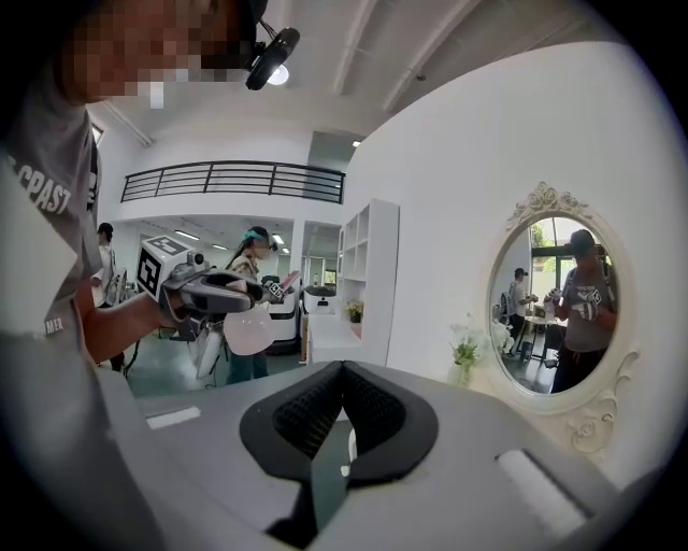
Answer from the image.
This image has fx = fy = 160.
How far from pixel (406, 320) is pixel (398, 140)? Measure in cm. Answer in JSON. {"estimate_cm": 161.9}
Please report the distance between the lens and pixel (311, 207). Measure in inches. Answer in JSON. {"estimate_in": 122.2}
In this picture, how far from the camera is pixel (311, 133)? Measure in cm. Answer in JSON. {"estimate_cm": 314.3}
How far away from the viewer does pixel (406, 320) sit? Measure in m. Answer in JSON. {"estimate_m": 1.062}
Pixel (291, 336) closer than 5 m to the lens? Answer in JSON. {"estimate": true}
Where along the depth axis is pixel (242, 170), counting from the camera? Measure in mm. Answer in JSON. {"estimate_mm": 2822}
